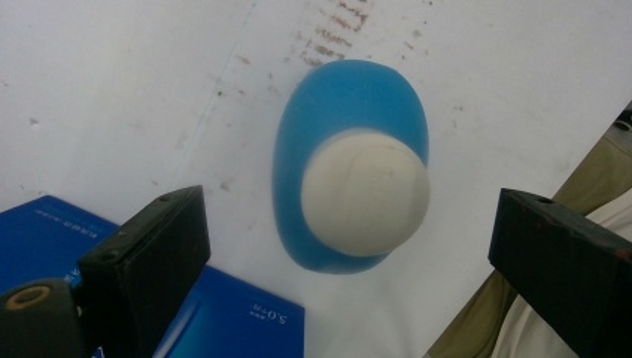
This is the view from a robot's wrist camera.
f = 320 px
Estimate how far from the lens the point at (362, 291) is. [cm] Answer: Close to 30.4 centimetres.
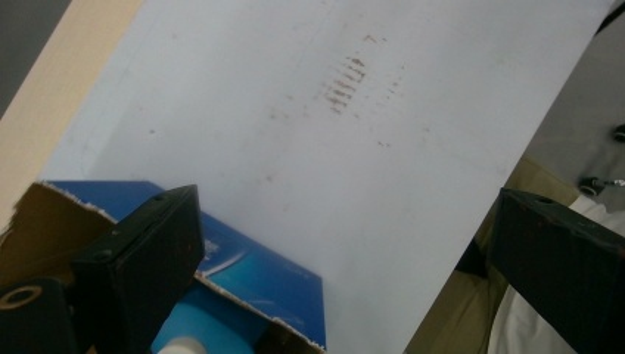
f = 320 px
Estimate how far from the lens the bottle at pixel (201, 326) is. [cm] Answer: Close to 29.4 centimetres.
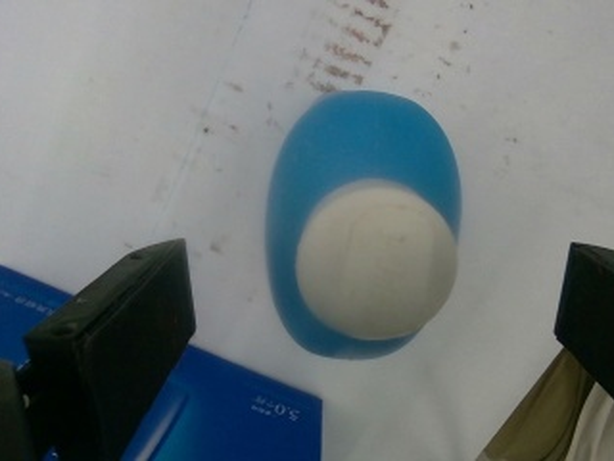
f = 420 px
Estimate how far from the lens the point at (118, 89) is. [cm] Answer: Close to 25.4 centimetres.
